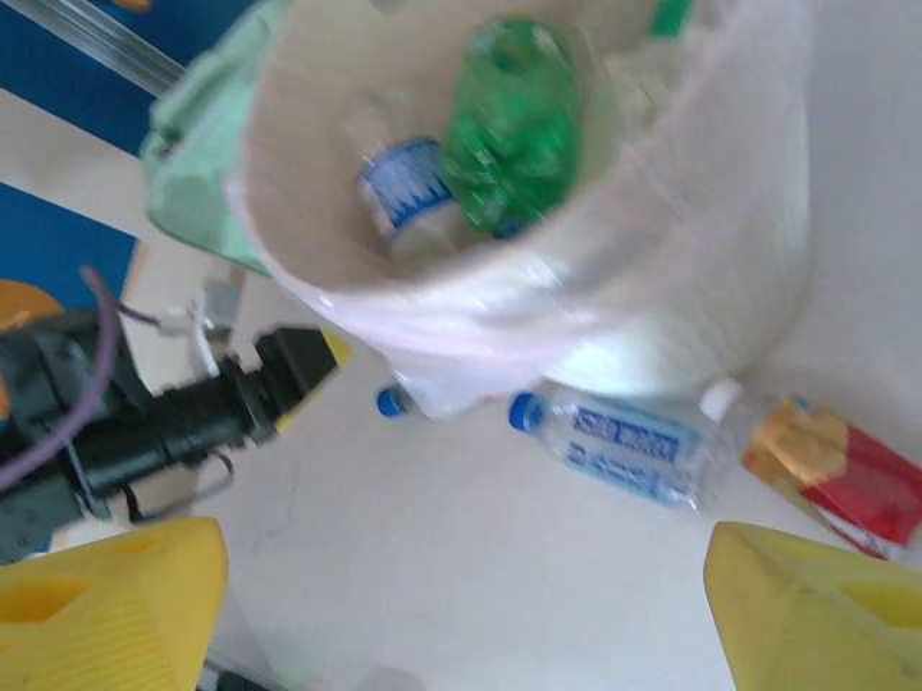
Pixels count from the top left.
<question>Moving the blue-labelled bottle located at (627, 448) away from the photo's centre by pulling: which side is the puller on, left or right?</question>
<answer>right</answer>
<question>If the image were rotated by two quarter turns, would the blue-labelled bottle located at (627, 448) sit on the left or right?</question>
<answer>left</answer>
